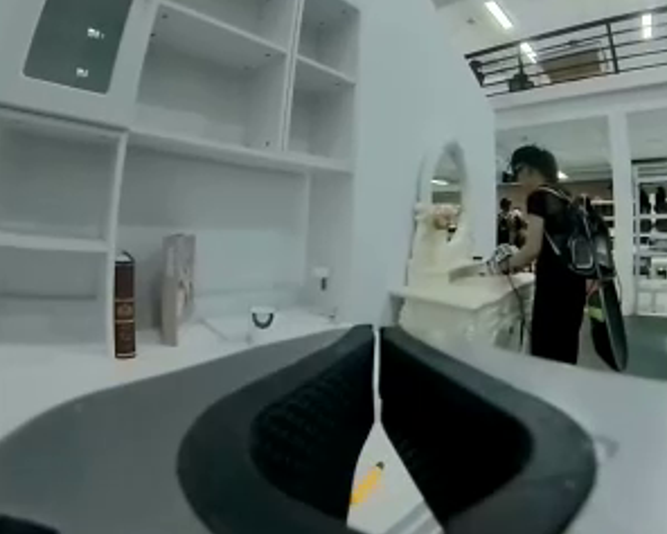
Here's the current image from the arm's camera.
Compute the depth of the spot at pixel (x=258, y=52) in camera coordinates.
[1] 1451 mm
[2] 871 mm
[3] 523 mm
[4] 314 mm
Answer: 2
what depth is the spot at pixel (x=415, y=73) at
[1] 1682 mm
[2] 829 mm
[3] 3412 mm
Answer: 1
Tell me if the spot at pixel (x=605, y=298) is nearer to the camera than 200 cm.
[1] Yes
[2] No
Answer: 1
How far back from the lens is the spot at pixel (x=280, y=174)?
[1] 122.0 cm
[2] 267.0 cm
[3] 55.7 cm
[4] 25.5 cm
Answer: 1
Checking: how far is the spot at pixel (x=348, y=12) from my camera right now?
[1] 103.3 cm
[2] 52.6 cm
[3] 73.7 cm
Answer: 1
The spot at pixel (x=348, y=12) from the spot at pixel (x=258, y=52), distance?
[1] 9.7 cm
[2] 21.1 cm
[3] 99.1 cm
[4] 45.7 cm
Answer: 4
